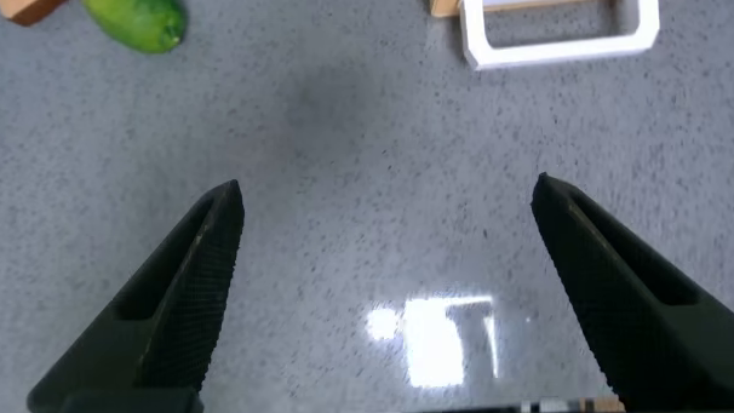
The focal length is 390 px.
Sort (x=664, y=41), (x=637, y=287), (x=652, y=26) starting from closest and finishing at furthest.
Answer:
(x=637, y=287) → (x=652, y=26) → (x=664, y=41)

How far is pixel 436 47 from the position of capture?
0.349m

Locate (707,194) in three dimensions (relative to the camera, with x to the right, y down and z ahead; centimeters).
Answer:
(29.7, -1.1, 34.5)

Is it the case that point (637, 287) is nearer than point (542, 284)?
Yes

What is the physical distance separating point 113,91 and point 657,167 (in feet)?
1.629

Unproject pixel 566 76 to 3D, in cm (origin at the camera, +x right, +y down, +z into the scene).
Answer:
(17.5, -11.4, 34.7)

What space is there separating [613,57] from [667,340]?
0.357 meters

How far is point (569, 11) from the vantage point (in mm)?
345

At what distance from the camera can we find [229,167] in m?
0.355

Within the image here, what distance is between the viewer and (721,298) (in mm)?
347

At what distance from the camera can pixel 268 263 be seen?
1.167 feet

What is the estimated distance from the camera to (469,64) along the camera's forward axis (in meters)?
0.320

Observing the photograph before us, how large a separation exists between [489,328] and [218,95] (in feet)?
1.065

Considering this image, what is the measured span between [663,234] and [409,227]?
0.222 metres

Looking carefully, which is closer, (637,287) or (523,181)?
(637,287)

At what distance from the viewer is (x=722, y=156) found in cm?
34.4

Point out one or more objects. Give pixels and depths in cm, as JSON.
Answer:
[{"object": "fruit", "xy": [136, 18], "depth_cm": 30.4}]

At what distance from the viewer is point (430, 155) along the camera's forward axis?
1.151 feet
